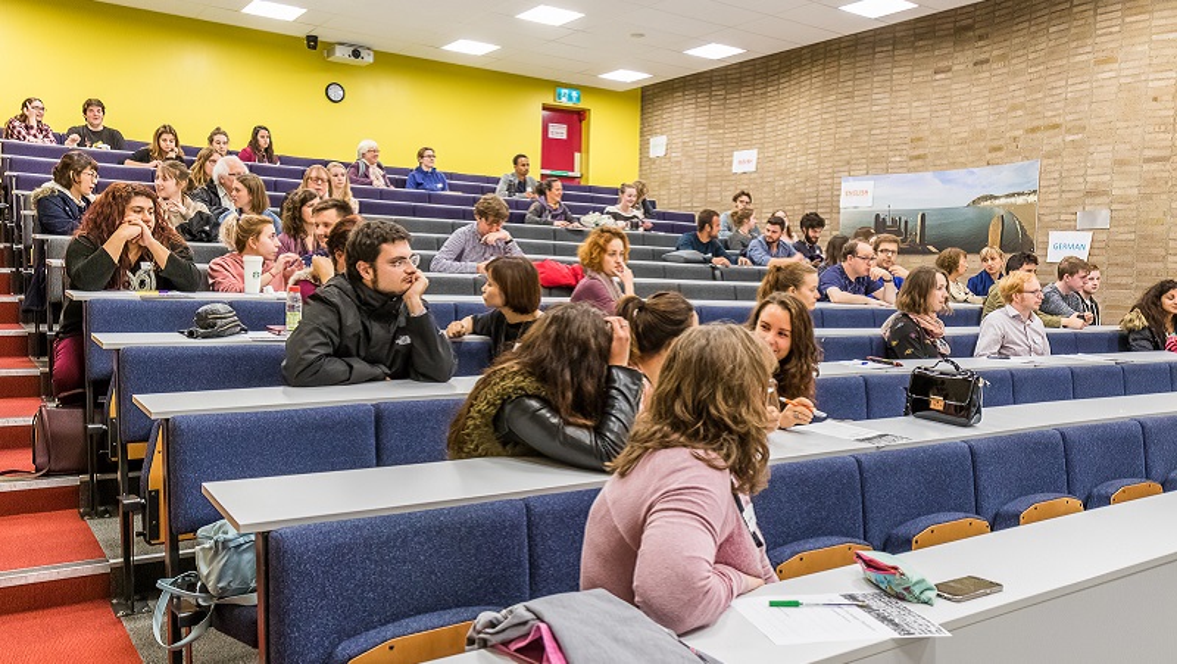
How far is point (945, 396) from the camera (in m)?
2.998
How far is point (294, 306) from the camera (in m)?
3.633
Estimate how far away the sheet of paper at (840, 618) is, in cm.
151.8
